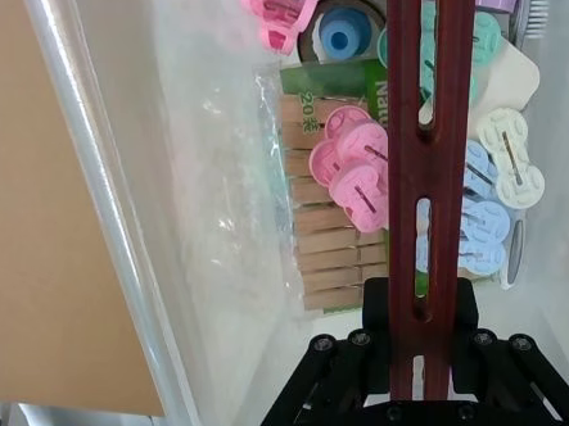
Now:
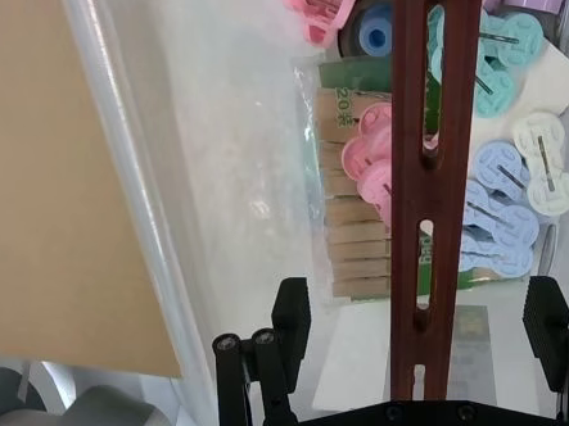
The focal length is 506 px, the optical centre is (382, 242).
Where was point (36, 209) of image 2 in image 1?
[28, 254]
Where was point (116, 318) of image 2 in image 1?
[102, 358]
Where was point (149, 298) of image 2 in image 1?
[136, 337]
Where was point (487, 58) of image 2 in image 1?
hidden
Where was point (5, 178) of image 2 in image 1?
out of view
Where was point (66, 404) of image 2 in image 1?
out of view
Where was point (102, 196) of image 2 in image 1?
[92, 241]
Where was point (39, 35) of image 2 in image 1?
[39, 94]
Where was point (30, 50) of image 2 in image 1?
[30, 108]
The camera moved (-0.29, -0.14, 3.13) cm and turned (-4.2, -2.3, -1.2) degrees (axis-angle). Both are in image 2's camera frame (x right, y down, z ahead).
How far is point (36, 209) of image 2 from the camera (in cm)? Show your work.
In image 1: (28, 254)
Lens distortion: small
With the camera's turn undone = (28, 254) rotated by (4.2, 2.3, 1.2) degrees = (57, 210)
Disparity in x = 57 - 36 = 21 px
Pixels from centre = 57 - 382 = -325 px
Depth = (focal length * move right - pixels from centre * move ahead) / disparity = (506 * (-0.29) - (-325) * 3.13) / 21 = (-146.74 - (-1017.25)) / 21 = 870.51 / 21 = 41.5 cm
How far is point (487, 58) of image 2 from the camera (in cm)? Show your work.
In image 1: hidden, so can't triangulate
Depth ≈ 26.2 cm
